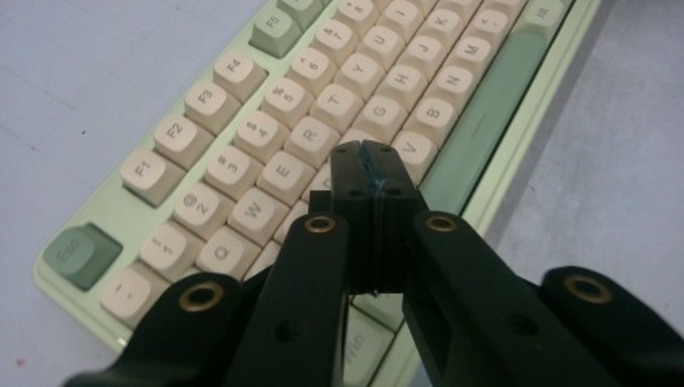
[request] What's the z-distance of the letter keys at (312, 136) from the camera (cm)?
[reply] 14.1
[request] Report the depth value at the green space bar at (486, 121). Give it in cm.
[reply] 13.9
[request] Range to point (542, 102) (cm)?
[reply] 14.9
[request] How far from the camera would you say point (588, 252) is (cm)?
[reply] 14.2
[request] Measure point (65, 94) to the green space bar at (486, 121), straight line. Give it in cm.
[reply] 23.4
